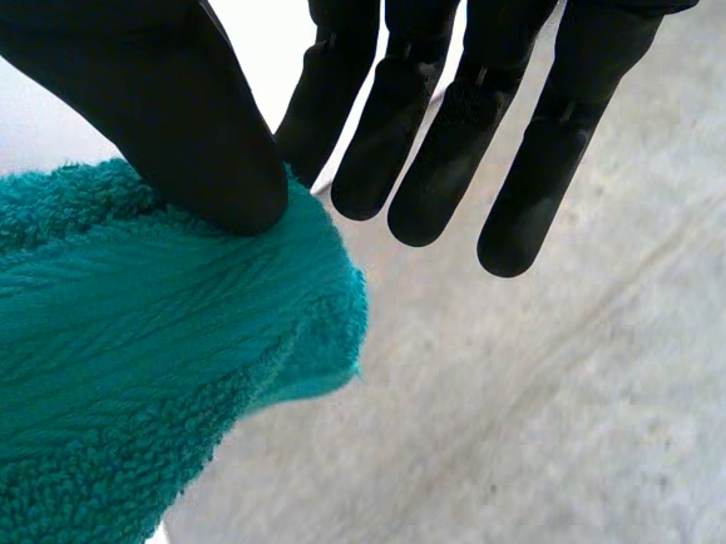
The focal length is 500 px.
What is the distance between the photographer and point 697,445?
2.026 ft

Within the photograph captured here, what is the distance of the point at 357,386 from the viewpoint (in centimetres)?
79.0

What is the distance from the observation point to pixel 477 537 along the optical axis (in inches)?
24.85

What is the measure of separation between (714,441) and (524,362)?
0.788 feet

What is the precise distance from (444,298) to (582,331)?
0.706 ft

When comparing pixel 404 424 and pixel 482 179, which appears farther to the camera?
pixel 482 179

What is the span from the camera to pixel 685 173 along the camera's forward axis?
2.702 ft

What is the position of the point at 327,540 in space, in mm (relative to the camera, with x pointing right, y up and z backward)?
(-47, -362, -669)

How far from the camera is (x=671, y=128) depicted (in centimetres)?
87.9

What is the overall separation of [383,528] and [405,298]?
1.160ft

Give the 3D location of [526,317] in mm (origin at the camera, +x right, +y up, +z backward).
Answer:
(253, -71, -772)

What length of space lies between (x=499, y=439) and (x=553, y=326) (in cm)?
19.0

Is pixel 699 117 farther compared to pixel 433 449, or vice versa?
pixel 699 117

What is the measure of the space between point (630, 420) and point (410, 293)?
0.371 m

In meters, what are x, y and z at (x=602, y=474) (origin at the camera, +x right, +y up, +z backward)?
(0.303, -0.256, -0.631)

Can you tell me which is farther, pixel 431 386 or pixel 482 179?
pixel 482 179

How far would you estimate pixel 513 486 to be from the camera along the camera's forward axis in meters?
0.650

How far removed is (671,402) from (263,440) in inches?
23.11

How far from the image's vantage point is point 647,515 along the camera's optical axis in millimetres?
594

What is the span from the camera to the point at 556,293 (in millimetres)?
779

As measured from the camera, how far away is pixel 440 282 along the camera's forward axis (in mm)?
849
